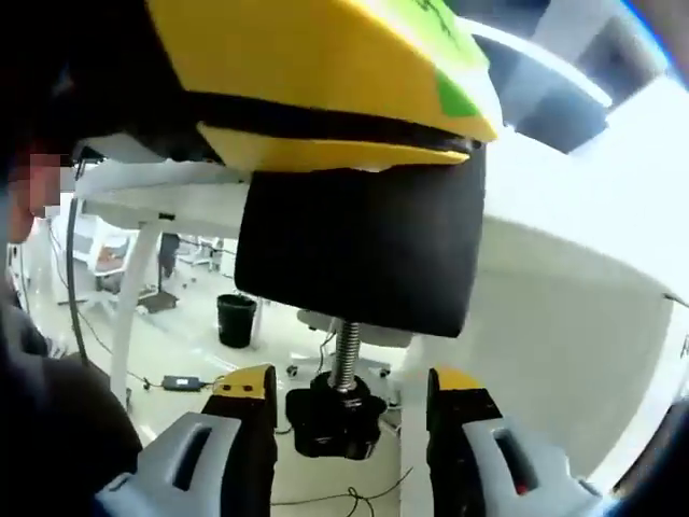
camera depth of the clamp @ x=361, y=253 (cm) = 4
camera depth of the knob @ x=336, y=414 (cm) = 6
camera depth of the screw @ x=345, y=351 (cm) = 6
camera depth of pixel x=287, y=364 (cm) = 112
